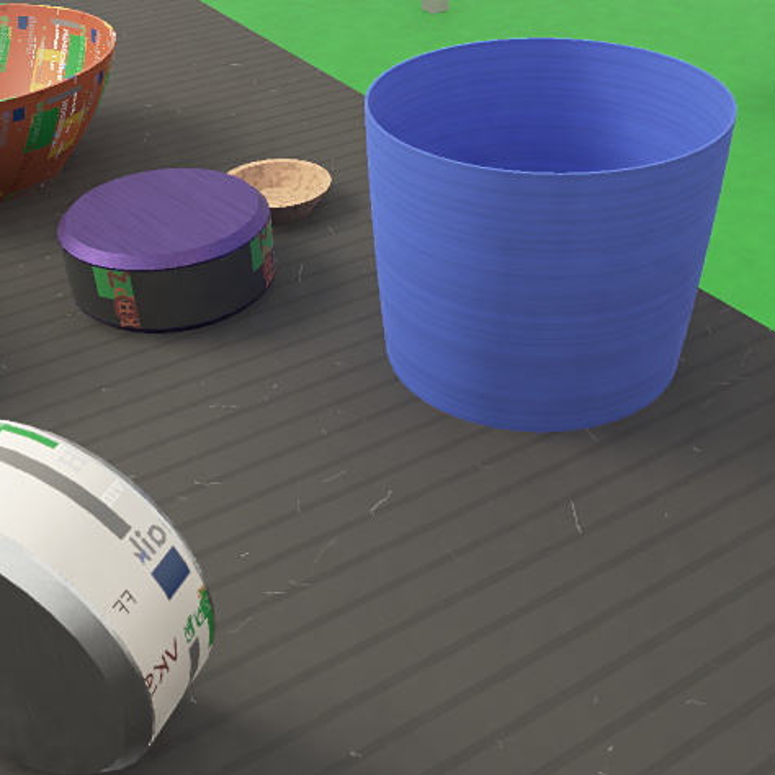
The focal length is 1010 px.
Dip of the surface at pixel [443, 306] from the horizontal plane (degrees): 87
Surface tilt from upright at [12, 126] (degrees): 25
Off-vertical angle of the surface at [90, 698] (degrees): 0
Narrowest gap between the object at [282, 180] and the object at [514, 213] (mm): 77
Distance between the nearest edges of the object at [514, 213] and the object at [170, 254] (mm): 53
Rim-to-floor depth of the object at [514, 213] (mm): 93
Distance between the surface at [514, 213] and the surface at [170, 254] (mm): 146
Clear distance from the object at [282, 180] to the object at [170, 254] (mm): 8
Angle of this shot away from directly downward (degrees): 53
